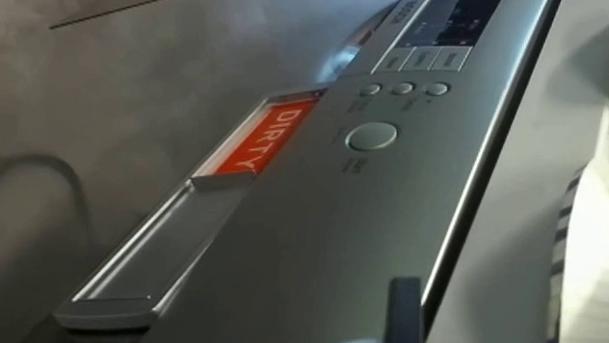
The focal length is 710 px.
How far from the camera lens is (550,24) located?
380mm

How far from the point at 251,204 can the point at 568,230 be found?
0.465ft

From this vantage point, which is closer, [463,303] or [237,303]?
[463,303]

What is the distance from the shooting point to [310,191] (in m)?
0.281

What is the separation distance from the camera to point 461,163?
0.266 meters

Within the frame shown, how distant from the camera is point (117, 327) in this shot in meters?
0.251

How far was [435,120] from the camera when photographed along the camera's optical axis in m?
0.299

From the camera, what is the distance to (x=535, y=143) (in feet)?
0.875

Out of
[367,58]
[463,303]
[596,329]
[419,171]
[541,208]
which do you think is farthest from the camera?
[367,58]

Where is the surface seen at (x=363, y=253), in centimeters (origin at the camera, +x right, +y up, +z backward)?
(2.0, -2.8, -23.8)

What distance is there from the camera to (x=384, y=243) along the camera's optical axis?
0.781 feet

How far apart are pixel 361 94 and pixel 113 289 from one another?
142 millimetres

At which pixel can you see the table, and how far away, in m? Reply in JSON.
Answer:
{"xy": [557, 125], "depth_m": 0.272}

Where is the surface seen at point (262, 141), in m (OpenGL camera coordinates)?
(-0.019, 0.014, -0.353)

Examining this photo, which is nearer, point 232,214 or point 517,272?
point 517,272

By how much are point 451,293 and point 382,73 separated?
16.6 centimetres

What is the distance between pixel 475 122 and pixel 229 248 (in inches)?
4.39

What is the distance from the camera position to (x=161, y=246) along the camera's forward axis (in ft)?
0.961
